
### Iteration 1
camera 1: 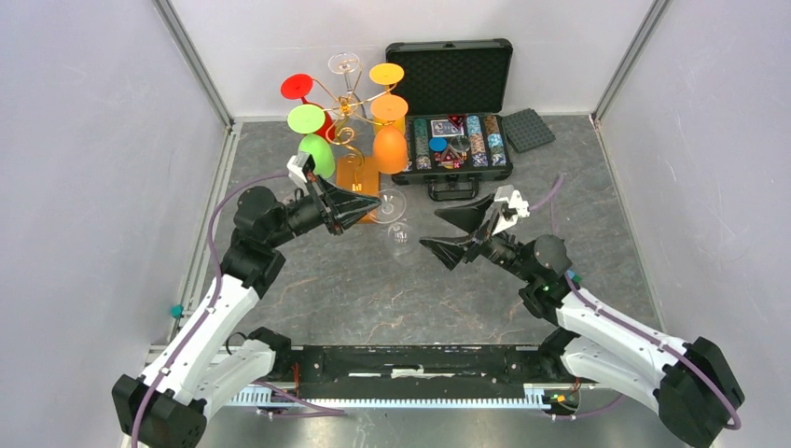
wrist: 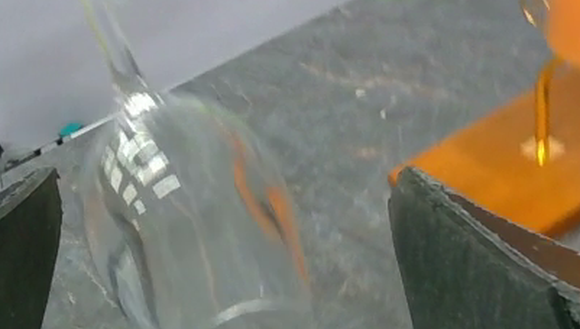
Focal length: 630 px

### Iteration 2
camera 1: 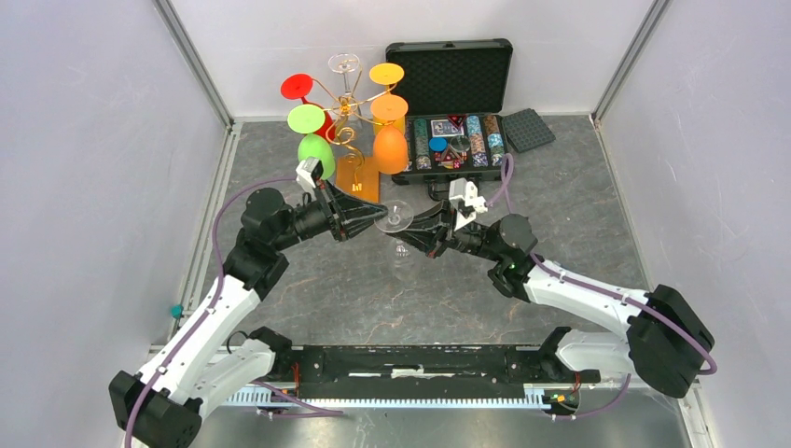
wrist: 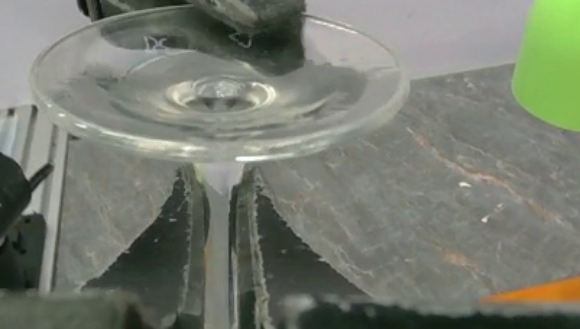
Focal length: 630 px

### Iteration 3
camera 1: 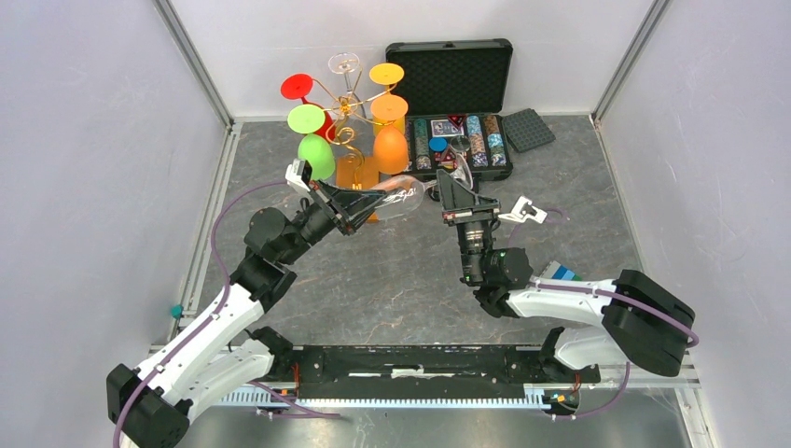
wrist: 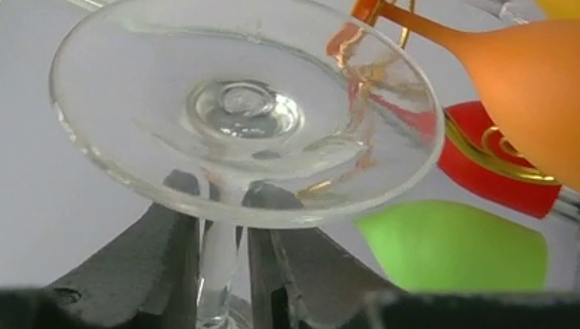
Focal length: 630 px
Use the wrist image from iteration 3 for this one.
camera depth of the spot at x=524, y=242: 42.0 cm
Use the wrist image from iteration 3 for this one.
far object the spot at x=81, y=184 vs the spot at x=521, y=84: The spot at x=81, y=184
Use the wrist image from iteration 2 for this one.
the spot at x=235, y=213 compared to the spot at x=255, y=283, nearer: The spot at x=255, y=283
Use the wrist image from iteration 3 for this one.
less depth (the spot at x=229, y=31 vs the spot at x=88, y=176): The spot at x=229, y=31
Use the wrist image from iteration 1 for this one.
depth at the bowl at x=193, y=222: 18.8 cm
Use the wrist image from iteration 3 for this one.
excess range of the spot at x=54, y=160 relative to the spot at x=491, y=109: 54.6 cm
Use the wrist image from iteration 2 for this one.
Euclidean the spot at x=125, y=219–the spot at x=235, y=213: 49.8 cm
